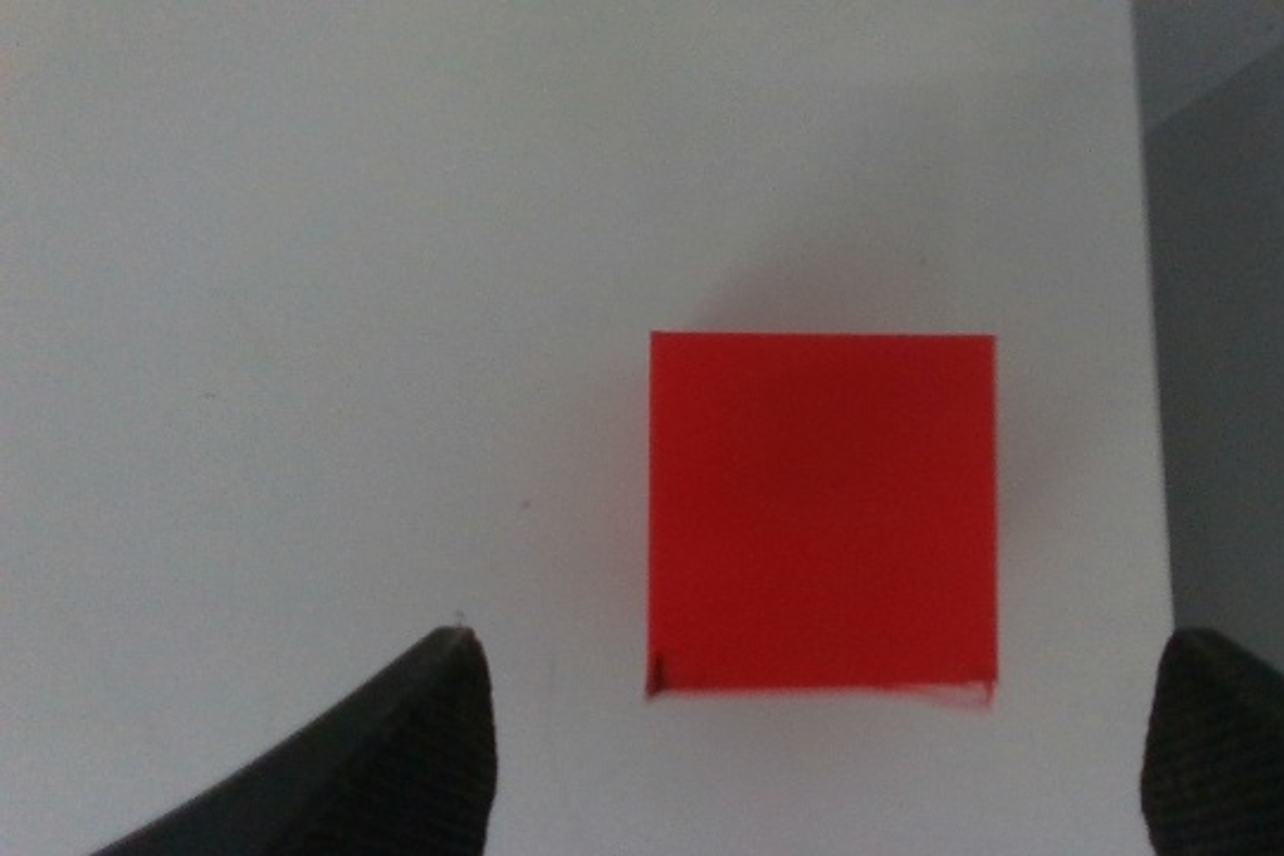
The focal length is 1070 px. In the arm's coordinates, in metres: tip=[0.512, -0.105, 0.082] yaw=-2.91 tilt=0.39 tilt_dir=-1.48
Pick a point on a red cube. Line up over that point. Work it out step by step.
Red cube: pixel (826, 510)
Where the gripper would land: (793, 653)
Error right in the image ≈ 0.005 m
Error up in the image ≈ 0.020 m
Image right, in the arm's axes = (cos(yaw), sin(yaw)) = (cos(-2.91), sin(-2.91)) = (-0.973, -0.230)
Image up, in the arm's axes = (-sin(yaw), cos(yaw)) = (0.230, -0.973)
Move = error right × image right + error up × image up = 0.005 × (-0.973, -0.230) + 0.020 × (0.230, -0.973) = (0.000, -0.021) m
Target = tip + move = (0.512, -0.105) + (0.000, -0.021) = (0.512, -0.126) m
Length of the move = √(0.000² + (-0.021)²) = 0.021 m
Lined up before the move (within 0.02 m)? 0.021 ≥ 0.02, so no
